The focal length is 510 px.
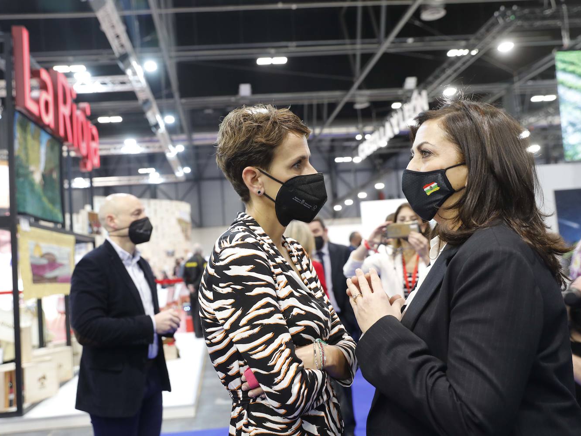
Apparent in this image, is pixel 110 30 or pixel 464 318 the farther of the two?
pixel 110 30

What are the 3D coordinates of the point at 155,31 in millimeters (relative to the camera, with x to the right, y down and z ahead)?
(-2879, -3985, 10915)

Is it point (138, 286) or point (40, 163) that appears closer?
point (138, 286)

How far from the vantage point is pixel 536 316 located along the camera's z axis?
41.6 inches

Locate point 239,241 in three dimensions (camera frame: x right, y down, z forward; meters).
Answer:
(-0.14, 0.06, 1.39)

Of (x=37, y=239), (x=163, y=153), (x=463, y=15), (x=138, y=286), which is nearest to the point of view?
(x=138, y=286)

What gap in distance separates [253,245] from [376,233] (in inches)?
111

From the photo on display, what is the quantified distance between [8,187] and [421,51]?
424 inches

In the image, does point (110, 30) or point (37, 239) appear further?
point (110, 30)

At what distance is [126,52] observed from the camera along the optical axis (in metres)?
7.64

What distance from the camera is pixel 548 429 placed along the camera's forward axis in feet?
3.59

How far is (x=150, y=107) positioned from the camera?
10500 millimetres

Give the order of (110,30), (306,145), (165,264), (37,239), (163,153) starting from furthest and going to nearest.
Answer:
(163,153) → (165,264) → (110,30) → (37,239) → (306,145)

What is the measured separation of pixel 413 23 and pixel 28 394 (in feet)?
33.9

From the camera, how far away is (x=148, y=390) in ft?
9.00

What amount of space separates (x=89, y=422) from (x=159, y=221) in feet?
38.4

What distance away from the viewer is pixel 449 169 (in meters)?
1.29

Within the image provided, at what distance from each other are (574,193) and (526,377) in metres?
6.34

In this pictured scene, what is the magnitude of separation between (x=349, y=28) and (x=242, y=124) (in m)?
11.2

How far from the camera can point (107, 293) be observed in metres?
2.76

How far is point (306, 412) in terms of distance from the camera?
1439 mm

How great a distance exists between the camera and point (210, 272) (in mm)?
1406

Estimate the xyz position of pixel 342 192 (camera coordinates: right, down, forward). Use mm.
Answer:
(2769, -1355, 27351)
